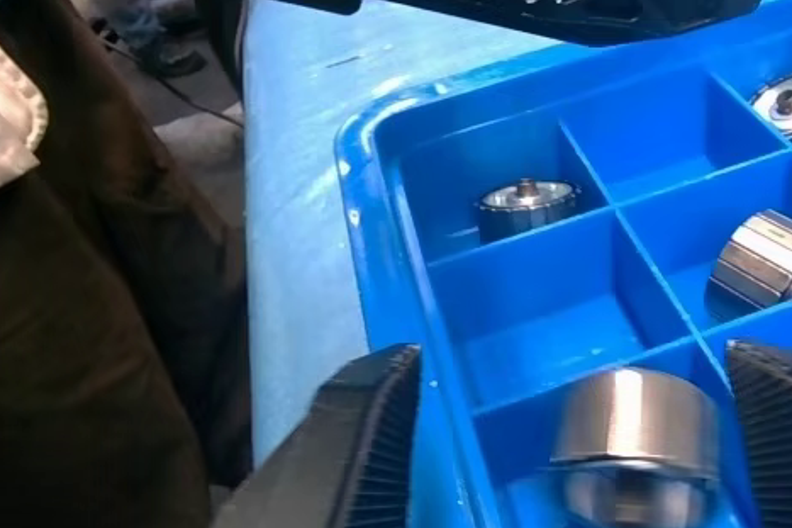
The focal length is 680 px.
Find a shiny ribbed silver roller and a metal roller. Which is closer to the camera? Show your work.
Shiny ribbed silver roller: at (775, 258), depth ≈ 17.2 cm
Metal roller: at (636, 449), depth ≈ 13.3 cm
Compare the depths: 13.3 < 17.2
Answer: metal roller
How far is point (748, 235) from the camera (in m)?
0.178
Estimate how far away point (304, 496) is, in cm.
6.7
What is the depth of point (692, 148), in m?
0.244
